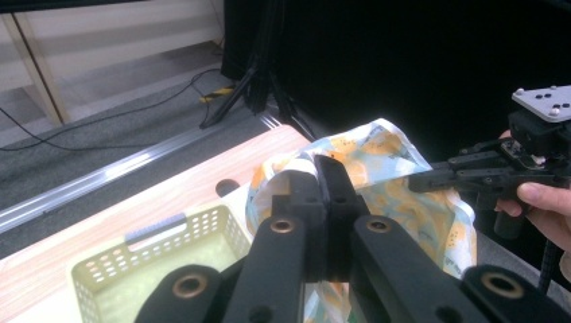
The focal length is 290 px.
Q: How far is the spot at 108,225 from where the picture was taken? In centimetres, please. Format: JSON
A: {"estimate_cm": 48.2}
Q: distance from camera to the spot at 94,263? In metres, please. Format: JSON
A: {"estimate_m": 0.361}
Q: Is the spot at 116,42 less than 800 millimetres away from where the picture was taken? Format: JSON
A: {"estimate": false}
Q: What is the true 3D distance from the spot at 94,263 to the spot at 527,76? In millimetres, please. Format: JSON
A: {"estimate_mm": 1041}
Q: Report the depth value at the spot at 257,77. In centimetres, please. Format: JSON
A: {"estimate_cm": 156.8}
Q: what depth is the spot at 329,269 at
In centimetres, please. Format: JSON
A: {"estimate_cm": 8.2}
